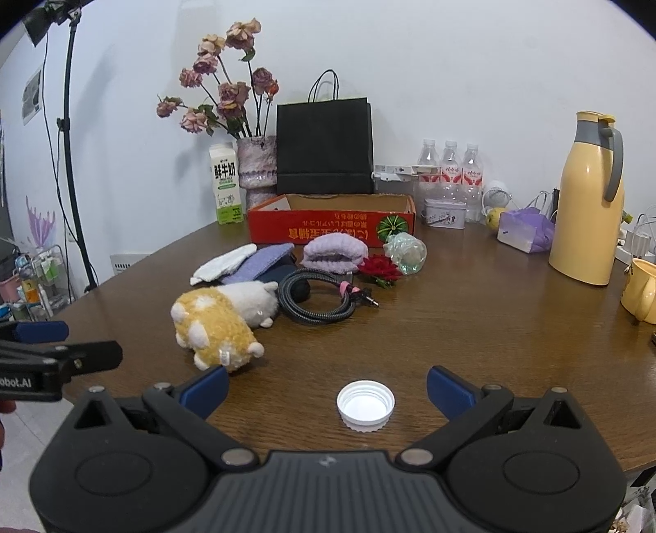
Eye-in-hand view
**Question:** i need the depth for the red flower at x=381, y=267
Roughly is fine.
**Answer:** 41 cm

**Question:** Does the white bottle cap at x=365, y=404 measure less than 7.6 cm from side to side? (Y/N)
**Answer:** Y

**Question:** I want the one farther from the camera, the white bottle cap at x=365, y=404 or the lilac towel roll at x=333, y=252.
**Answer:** The lilac towel roll

